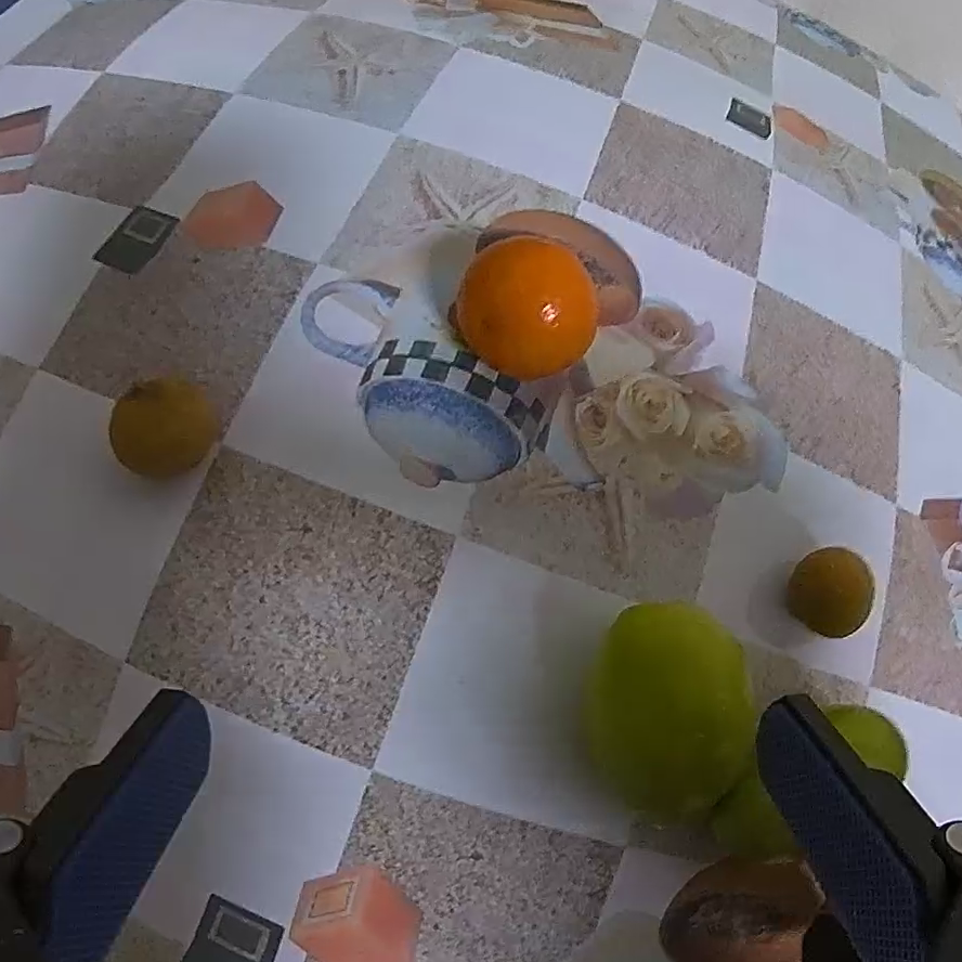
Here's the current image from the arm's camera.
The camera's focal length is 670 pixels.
Prompt: Looking at the orange near (524,302), how wide is it?
Options: 2.2 in | 5.4 in | 3.5 in | 1.4 in
Response: 1.4 in

Prompt: Can you tell me whether the orange near (524,302) or the green fruit near (670,713) is closer to the camera?
Options: the orange | the green fruit
Response: the green fruit

